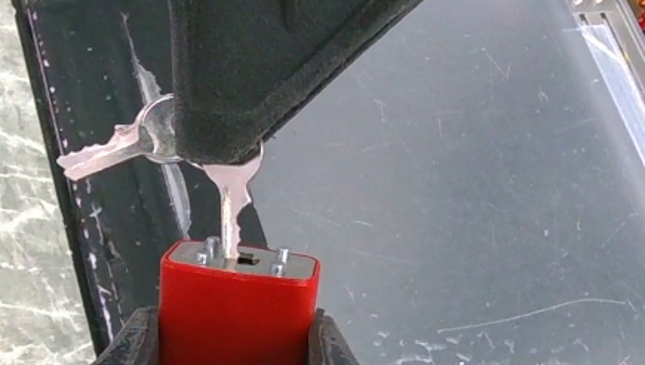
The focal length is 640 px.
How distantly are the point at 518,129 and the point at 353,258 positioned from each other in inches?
8.30

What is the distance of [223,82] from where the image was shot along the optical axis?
12.4 cm

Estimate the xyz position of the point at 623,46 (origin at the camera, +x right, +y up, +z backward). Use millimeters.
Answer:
(300, 134, -684)

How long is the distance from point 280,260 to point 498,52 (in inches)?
20.26

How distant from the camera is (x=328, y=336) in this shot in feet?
0.405

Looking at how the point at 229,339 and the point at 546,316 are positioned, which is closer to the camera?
the point at 229,339

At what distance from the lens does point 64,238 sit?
390 millimetres

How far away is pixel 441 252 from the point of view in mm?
490

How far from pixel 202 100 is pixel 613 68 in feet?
2.045

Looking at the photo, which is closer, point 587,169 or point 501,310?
point 501,310

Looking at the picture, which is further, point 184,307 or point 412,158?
point 412,158

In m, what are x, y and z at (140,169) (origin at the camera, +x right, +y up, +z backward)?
(-0.123, 0.008, -0.427)

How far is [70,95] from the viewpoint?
43.1 cm

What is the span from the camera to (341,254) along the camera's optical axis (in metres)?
0.456

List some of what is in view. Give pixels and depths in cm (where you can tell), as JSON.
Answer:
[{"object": "small red padlock", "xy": [237, 316], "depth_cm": 12.9}, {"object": "silver key", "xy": [233, 208]}]

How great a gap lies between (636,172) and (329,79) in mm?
564

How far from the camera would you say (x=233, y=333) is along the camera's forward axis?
129 millimetres

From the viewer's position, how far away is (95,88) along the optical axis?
0.440 m
